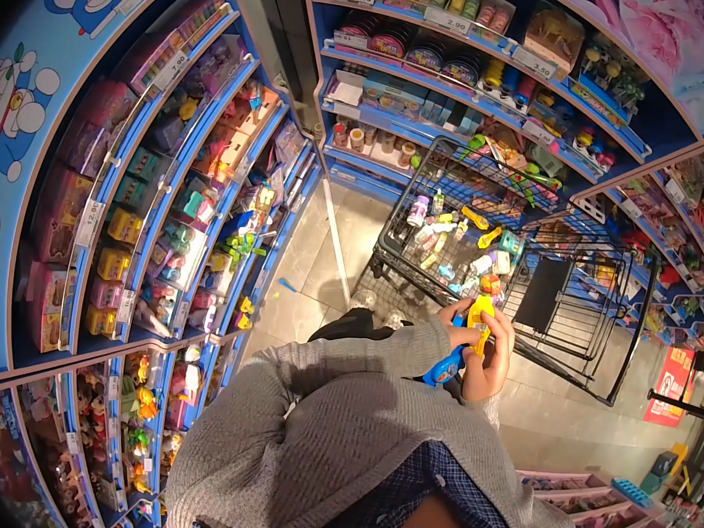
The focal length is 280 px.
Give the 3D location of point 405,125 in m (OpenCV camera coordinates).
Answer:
(0.168, -0.453, 0.835)

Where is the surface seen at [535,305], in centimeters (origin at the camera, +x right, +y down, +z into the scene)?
(63.2, 14.2, 82.4)

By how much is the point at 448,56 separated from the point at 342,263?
1.097 meters

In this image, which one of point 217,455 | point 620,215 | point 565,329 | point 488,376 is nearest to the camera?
point 217,455

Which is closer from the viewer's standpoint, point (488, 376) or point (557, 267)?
point (488, 376)

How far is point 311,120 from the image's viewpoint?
151.9 centimetres

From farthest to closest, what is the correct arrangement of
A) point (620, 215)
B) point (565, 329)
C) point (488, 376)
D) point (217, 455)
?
point (620, 215)
point (565, 329)
point (488, 376)
point (217, 455)

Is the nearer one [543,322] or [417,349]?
[417,349]

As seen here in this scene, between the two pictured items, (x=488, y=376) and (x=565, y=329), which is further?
(x=565, y=329)

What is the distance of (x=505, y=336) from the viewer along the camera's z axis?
0.324 meters

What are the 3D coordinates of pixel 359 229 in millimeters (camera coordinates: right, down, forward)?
(38, -178, 1453)

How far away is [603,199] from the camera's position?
747 millimetres

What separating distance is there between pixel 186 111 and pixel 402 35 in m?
0.567

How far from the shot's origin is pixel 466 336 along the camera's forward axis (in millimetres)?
332

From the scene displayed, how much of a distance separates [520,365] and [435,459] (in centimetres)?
159.3

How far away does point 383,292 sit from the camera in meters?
1.432

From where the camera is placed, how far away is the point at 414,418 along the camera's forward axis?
234 millimetres

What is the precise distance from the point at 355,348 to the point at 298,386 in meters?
0.098

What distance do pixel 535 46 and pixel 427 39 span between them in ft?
1.020

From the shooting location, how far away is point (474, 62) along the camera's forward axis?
51.4 centimetres

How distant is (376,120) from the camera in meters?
0.849

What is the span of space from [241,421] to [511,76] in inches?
31.71

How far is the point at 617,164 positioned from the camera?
478 mm
